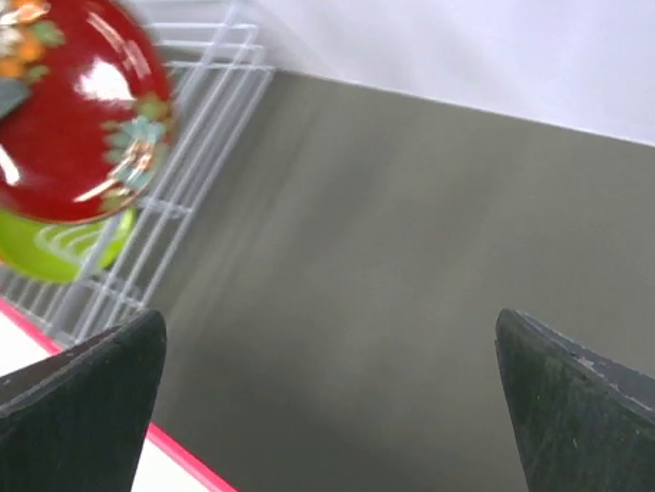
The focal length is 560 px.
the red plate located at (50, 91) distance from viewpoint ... 35.4 cm.
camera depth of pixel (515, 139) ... 48.7 cm.
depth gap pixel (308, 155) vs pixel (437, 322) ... 13.9 cm.
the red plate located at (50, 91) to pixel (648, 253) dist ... 42.1 cm.
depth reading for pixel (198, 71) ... 62.1 cm.
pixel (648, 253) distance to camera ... 39.8 cm.
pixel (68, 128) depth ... 35.9 cm.
